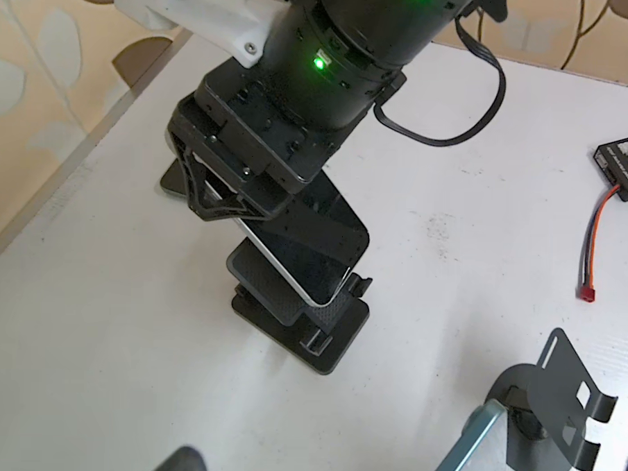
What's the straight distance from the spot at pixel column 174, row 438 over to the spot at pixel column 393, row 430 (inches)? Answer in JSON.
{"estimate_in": 6.9}
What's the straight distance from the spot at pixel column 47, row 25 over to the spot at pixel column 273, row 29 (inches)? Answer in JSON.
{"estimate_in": 16.6}
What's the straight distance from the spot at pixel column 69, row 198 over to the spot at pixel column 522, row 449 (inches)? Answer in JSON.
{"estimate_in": 19.8}
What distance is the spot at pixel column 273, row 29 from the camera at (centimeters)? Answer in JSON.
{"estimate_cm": 22.7}
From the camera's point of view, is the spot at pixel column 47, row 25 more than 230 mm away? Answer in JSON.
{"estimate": true}
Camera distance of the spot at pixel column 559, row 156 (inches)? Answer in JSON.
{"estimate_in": 19.2}
